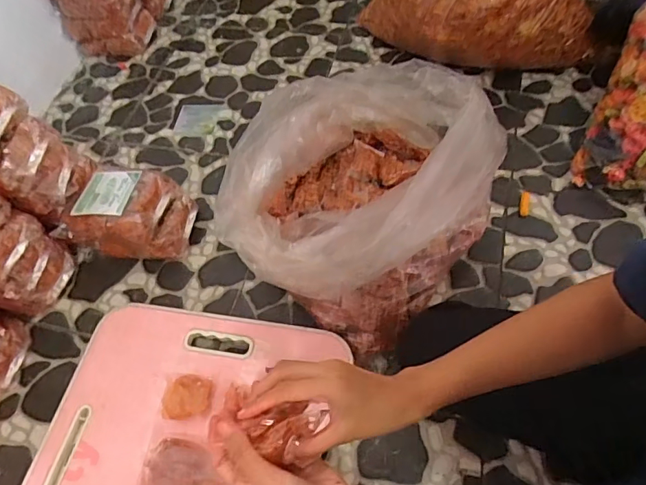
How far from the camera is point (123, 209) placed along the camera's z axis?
734 mm

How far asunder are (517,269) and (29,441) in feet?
2.457

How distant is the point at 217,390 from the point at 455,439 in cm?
32.1

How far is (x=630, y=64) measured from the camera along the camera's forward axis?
66.1 centimetres

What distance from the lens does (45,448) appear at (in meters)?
0.631

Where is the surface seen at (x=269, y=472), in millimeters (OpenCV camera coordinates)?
(-39, 169, 349)

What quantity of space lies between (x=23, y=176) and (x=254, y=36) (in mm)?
602

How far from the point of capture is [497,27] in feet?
2.476

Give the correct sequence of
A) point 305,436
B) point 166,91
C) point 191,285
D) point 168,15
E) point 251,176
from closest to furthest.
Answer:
point 305,436
point 251,176
point 191,285
point 166,91
point 168,15

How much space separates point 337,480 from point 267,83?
2.726ft

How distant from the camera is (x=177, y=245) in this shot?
0.791m

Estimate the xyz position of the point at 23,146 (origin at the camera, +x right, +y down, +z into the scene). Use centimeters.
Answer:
(-43.1, -13.8, 69.4)

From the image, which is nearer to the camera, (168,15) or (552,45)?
(552,45)

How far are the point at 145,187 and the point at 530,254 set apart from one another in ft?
1.996

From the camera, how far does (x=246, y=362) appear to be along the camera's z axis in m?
0.655

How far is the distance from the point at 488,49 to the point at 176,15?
2.505 ft

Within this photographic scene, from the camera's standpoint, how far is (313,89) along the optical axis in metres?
0.687

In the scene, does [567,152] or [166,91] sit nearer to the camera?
[567,152]

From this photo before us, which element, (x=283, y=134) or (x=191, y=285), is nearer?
(x=283, y=134)

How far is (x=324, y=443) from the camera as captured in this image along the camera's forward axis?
37.4 centimetres

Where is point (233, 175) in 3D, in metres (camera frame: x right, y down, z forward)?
(-0.117, -0.088, 0.622)

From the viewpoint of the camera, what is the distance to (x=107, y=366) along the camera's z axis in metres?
0.681

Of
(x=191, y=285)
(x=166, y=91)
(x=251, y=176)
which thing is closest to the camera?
(x=251, y=176)
